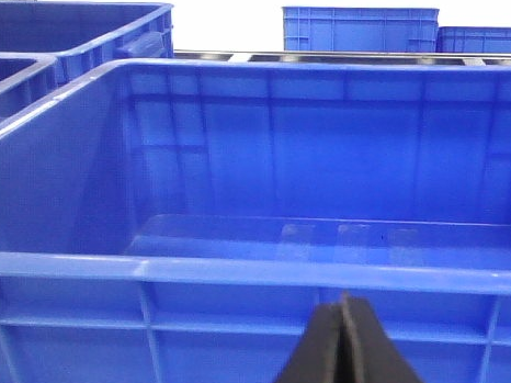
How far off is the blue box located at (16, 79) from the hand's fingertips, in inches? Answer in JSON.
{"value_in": 16.9}

